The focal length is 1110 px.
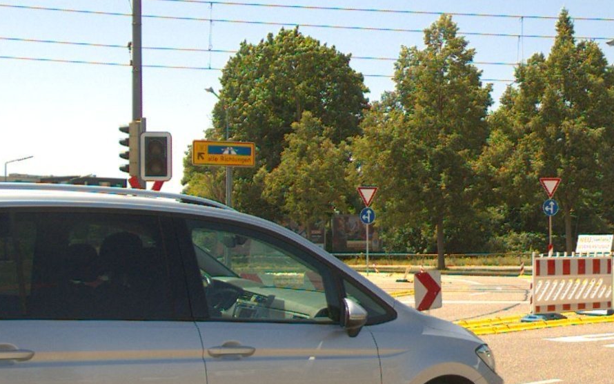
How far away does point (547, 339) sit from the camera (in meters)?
14.9

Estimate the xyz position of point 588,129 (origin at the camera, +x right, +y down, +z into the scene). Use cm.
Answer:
(1429, -305, 5572)

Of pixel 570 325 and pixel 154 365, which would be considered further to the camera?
pixel 570 325

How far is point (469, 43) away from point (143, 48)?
3243cm

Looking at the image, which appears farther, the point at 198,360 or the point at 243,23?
the point at 243,23

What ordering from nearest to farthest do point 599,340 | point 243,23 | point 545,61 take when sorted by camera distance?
point 599,340, point 243,23, point 545,61

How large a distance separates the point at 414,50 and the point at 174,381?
189 feet

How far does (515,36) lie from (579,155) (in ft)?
79.4

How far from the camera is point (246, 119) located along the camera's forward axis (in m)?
81.3

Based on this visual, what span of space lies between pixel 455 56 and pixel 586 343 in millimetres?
47749

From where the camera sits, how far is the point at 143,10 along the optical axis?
3316cm

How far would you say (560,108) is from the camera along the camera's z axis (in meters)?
53.9

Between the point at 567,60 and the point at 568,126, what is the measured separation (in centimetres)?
337

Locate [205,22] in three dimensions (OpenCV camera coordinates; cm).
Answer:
(-267, -433, 3061)

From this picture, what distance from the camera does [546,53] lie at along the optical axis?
2212 inches

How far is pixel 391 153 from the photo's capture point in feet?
190

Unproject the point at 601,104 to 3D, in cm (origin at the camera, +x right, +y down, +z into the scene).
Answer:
(1504, -428, 5574)

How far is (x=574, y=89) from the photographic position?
5350cm

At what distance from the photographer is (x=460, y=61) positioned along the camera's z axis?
62285 millimetres

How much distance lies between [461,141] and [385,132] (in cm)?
461

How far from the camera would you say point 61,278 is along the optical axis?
6480 millimetres

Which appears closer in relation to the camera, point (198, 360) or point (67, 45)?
point (198, 360)

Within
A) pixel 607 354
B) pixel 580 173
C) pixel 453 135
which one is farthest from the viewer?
pixel 453 135
